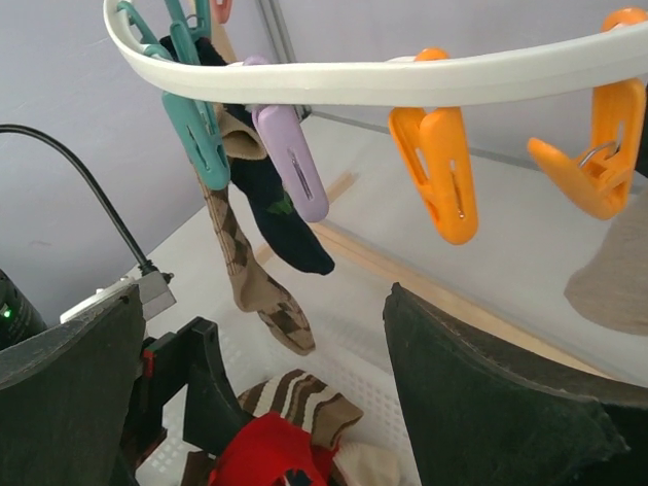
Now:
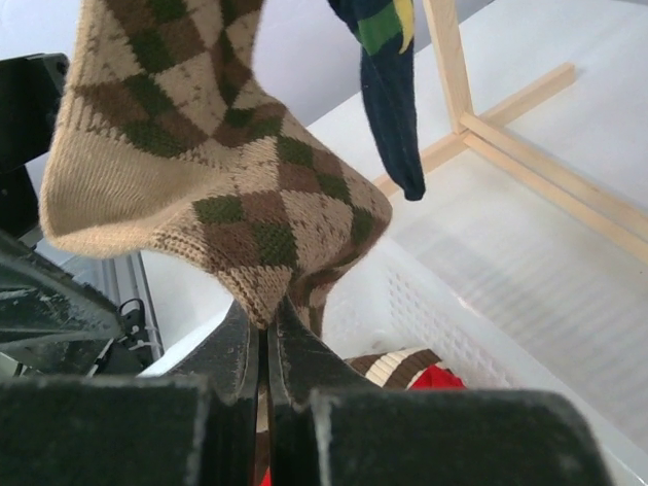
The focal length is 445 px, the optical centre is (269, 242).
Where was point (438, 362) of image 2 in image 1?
[306, 375]
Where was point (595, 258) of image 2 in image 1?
[382, 293]
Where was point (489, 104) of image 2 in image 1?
hidden
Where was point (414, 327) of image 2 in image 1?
[287, 358]
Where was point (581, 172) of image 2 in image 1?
[367, 240]
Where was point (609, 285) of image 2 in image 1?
hidden
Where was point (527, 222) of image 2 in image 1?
[343, 277]
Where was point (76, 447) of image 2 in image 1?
on the gripper
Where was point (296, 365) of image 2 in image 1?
on the gripper
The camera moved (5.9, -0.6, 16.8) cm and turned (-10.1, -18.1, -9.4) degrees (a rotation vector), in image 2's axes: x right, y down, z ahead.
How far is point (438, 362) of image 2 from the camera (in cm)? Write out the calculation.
Match in image 1: (306, 375)
Lens distortion: small
Corrected for the turn = (306, 375) rotated by (10.1, 18.1, 9.4) degrees = (434, 315)
Parallax in y = 315 − 362 = -47 px
Pixels from centre = 315 − 242 = 73 px
Depth = (focal length × move down − pixels from centre × move ahead) / parallax = (445 × (-0.6) − 73 × 16.8) / (-47) = (-267 − 1226.4) / (-47) = -1493.4 / (-47) = 31.8 cm
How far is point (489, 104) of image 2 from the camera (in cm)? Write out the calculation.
Match in image 1: hidden, so can't triangulate
Depth by eye ≈ 53.4 cm
